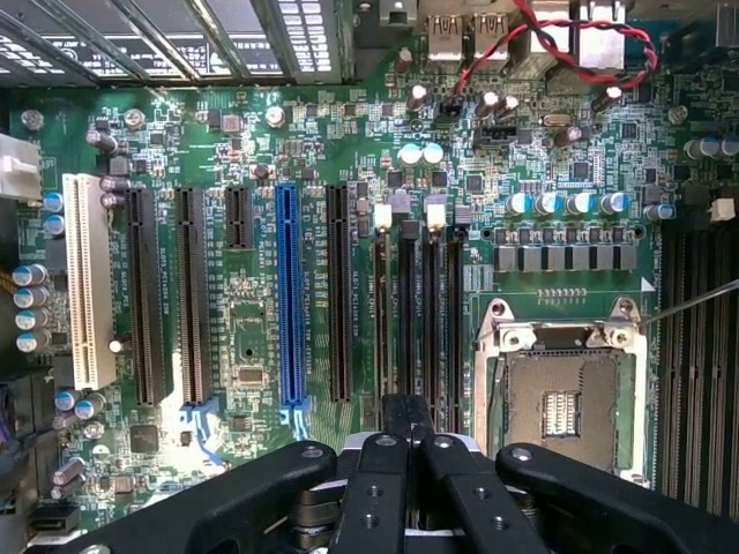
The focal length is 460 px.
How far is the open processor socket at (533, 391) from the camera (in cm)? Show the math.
True span: about 7.8 cm
Opposite edges: (473, 392), (645, 391)
Apparent span = sqrt((645 - 473)^2 + (392 - 391)^2) = 172 px
Depth = focal length * true span / apparent span = 460 * 7.8 / 172 = 20.9 cm
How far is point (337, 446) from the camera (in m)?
0.200
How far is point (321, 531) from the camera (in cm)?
9.9
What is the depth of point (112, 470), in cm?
19.8
